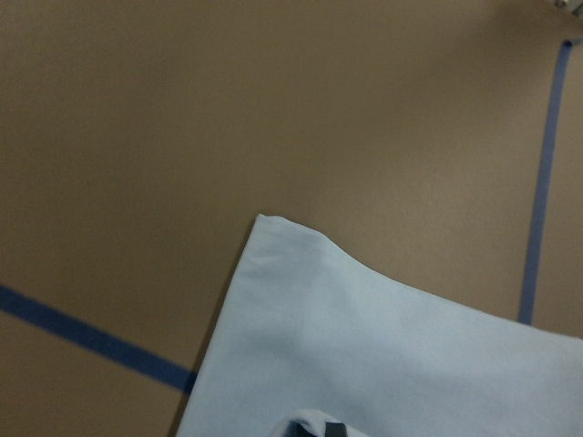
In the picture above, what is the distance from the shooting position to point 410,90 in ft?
0.992

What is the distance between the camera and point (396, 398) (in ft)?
0.725

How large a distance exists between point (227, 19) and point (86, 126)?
119mm

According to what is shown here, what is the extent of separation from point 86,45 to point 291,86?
12.6cm

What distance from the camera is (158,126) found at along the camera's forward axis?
0.799 ft

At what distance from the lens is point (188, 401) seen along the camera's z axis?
0.200 meters

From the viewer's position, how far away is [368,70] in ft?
0.981

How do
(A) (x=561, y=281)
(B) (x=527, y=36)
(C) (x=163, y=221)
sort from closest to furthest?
(C) (x=163, y=221)
(A) (x=561, y=281)
(B) (x=527, y=36)

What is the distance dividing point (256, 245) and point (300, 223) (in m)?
0.030

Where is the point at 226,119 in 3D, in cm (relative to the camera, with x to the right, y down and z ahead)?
(-4.0, -6.1, 25.6)

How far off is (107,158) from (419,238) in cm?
18.7

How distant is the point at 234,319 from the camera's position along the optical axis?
214 millimetres

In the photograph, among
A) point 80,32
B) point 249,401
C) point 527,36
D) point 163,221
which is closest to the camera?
point 249,401

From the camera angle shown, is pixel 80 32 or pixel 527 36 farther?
pixel 527 36

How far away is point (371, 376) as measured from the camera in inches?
8.78

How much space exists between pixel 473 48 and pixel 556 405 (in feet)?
0.852

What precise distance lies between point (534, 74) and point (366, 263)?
23.1cm

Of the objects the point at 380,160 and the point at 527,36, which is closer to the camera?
the point at 380,160

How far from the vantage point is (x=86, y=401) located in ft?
0.619

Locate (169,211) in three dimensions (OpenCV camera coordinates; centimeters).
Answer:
(-6.6, -0.5, 22.8)

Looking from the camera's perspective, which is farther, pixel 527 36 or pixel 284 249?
pixel 527 36

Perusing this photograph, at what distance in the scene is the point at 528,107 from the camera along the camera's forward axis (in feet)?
1.074

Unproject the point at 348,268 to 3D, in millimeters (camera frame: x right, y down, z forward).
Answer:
(32, 27, 240)
